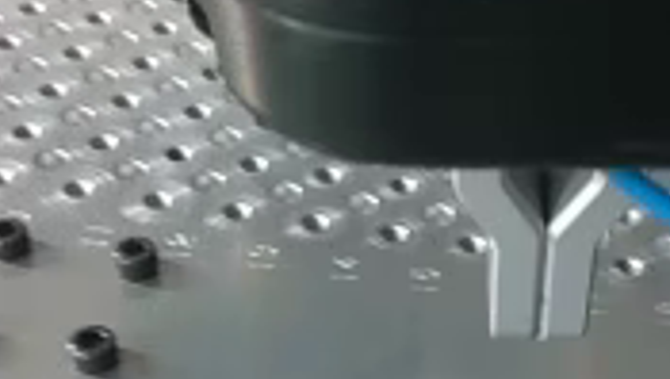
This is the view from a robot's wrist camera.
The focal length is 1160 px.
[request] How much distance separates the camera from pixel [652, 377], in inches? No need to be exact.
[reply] Its depth is about 10 inches.
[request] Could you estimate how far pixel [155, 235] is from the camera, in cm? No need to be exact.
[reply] I'd say 29 centimeters.
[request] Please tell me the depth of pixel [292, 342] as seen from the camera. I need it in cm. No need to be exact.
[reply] The camera is 26 centimeters from pixel [292, 342].
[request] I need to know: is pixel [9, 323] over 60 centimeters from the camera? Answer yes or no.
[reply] No
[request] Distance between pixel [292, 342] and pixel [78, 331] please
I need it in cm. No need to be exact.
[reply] Roughly 5 centimeters in a straight line.
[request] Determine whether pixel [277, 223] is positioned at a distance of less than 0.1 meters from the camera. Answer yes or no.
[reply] No
